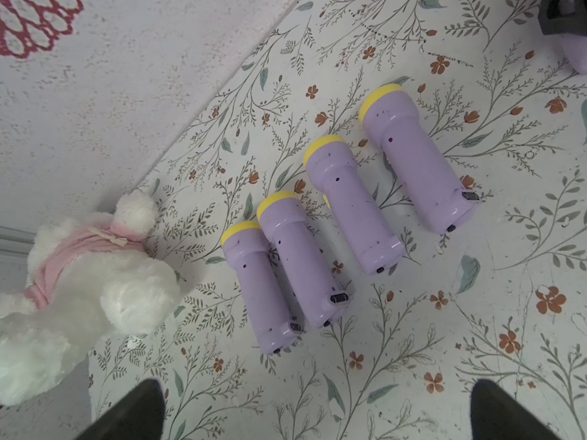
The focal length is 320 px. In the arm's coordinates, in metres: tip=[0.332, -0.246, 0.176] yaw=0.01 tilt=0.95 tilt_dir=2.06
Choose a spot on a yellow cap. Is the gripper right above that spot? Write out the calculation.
Yellow cap: at (367, 102)
Where the gripper would land: (450, 358)
Offset right in the image: about -0.033 m
Offset up in the image: about 0.190 m
Image right, in the arm's axes = (cos(yaw), sin(yaw)) = (cos(0.01), sin(0.01)) = (1.000, 0.010)
Image up, in the arm's axes = (-sin(yaw), cos(yaw)) = (-0.010, 1.000)
Move = offset right * image right + offset up * image up = -0.033 * (1.000, 0.010) + 0.190 * (-0.010, 1.000) = (-0.035, 0.190) m
Goal = tip + move = (0.332, -0.246) + (-0.035, 0.190) = (0.297, -0.056) m
Distance to move = sqrt((-0.035)^2 + 0.190^2) = 0.193 m
Lined up (within 0.02 m)? 0.193 >= 0.02, so no
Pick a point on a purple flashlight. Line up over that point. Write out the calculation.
Purple flashlight: at (323, 299)
Where the gripper would land: (450, 358)
Offset right in the image: about -0.089 m
Offset up in the image: about 0.042 m
Image right, in the arm's axes = (cos(yaw), sin(yaw)) = (cos(0.01), sin(0.01)) = (1.000, 0.010)
Image up, in the arm's axes = (-sin(yaw), cos(yaw)) = (-0.010, 1.000)
Move = offset right * image right + offset up * image up = -0.089 * (1.000, 0.010) + 0.042 * (-0.010, 1.000) = (-0.089, 0.041) m
Goal = tip + move = (0.332, -0.246) + (-0.089, 0.041) = (0.243, -0.205) m
Distance to move = sqrt((-0.089)^2 + 0.041^2) = 0.098 m
Lined up before the move (within 0.02 m)? 0.098 >= 0.02, so no
